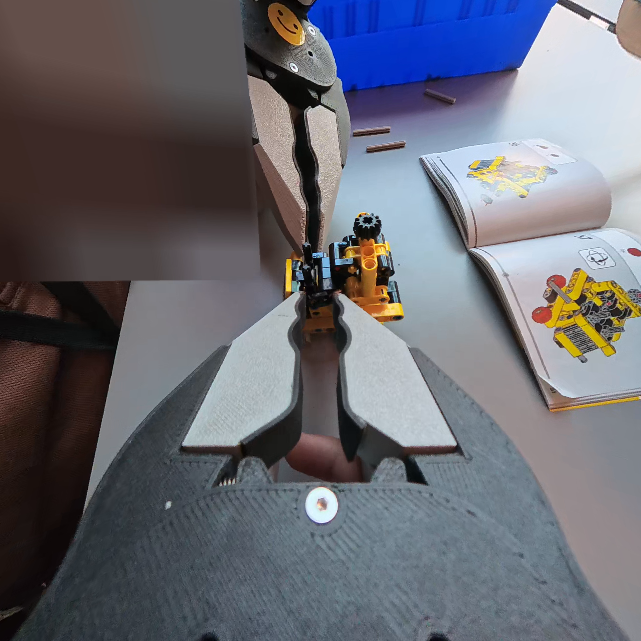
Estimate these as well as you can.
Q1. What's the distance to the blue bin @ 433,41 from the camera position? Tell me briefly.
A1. Relative to the camera, the blue bin @ 433,41 sits at a depth of 0.293 m.

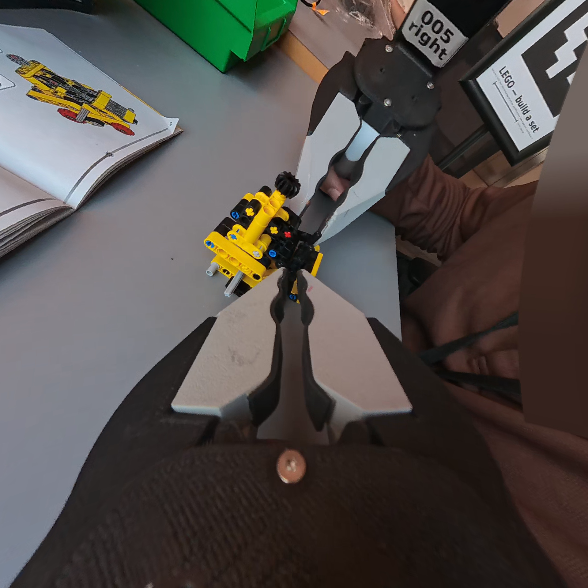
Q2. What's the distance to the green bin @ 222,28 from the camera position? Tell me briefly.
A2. Relative to the camera, the green bin @ 222,28 sits at a depth of 0.244 m.

